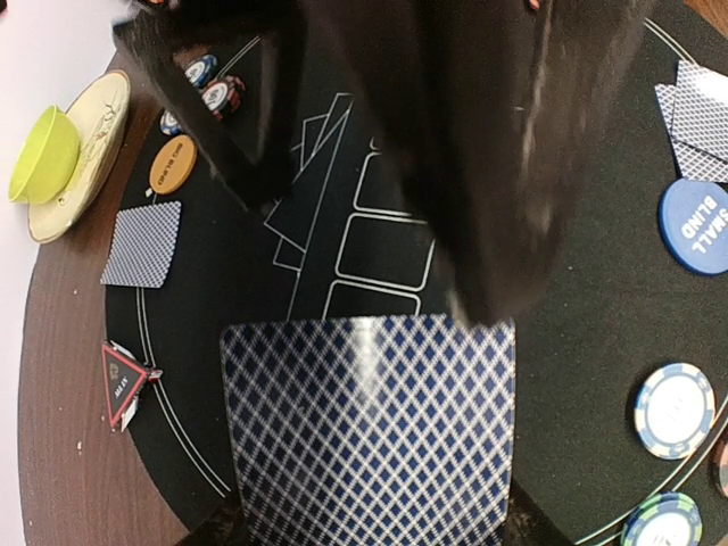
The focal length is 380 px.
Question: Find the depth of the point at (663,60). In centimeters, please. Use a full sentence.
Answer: In camera coordinates, the point at (663,60) has a depth of 15.2 cm.

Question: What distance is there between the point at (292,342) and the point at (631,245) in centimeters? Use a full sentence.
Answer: The point at (631,245) lies at a distance from the point at (292,342) of about 15.4 cm.

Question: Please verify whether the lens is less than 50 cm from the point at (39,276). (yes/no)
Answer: Yes

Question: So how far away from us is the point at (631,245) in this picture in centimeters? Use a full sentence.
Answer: The point at (631,245) has a depth from the camera of 14.6 cm.

